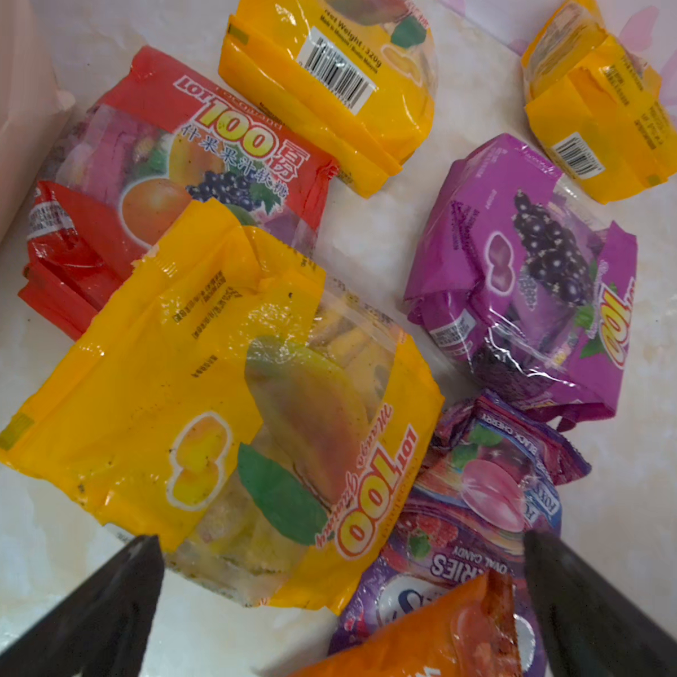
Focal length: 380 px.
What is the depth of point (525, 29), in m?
0.409
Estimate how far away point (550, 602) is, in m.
0.082
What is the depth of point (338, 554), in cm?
17.9
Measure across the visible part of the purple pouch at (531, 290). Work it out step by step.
Real span ≈ 13.9 cm
Edge pixels: (464, 369), (594, 219)
Span in pixels = √((594 - 464)² + (369 - 219)²) = 198 px
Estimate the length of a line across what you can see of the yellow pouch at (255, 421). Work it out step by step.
Real span ≈ 17.0 cm
Edge pixels: (93, 321), (399, 511)
Span in pixels = √((399 - 93)² + (511 - 321)²) = 360 px
